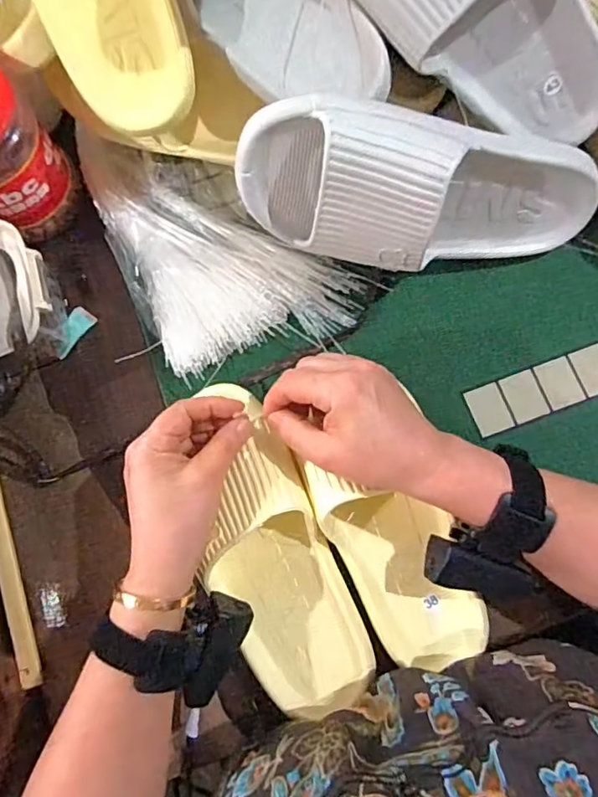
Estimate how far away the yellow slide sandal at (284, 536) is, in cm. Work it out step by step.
Edge pixels: (195, 395), (329, 714)
Physical span ≈ 25.7 cm
Span in the image = √((329 − 195)² + (714 − 395)²) = 346 px
Focal length ≈ 540 px
Depth = focal length × physical span / span in the image = 540 × 25.7 / 346 = 40.1 cm
